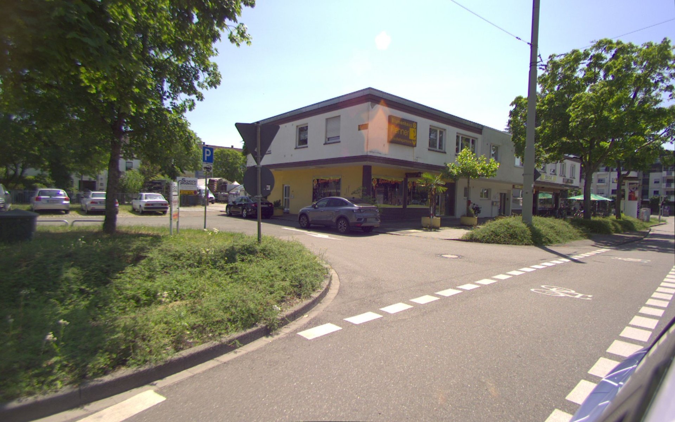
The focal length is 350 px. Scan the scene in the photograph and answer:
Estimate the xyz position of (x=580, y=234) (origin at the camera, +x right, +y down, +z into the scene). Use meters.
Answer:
(11.48, 1.21, 16.17)

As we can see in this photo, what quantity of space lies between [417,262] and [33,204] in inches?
887

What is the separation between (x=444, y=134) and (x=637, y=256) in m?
13.3

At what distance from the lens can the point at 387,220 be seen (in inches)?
869

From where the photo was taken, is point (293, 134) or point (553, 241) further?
point (293, 134)

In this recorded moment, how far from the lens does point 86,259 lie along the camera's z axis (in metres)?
4.68

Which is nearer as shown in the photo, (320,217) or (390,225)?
(320,217)

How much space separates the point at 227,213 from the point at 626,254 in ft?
71.3

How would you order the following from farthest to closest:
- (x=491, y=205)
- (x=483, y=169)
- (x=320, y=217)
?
(x=491, y=205), (x=483, y=169), (x=320, y=217)

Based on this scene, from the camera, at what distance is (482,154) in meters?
25.8

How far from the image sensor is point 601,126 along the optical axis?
1775cm

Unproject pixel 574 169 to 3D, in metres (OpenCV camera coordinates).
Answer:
(27.81, -4.17, 40.08)

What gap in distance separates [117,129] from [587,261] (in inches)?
640

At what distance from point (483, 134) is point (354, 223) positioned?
1604 cm

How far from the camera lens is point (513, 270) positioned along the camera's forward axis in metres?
7.91

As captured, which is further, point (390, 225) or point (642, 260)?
point (390, 225)

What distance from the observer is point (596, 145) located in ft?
71.1

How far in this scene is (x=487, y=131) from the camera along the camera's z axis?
25840 millimetres

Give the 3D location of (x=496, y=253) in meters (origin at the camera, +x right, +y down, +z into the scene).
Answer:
(4.99, 1.36, 10.65)

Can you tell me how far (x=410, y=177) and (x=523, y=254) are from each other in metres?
13.3

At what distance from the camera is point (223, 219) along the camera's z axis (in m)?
20.9

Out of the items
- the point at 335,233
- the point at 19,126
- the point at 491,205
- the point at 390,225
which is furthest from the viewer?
the point at 491,205

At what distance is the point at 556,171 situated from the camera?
118ft
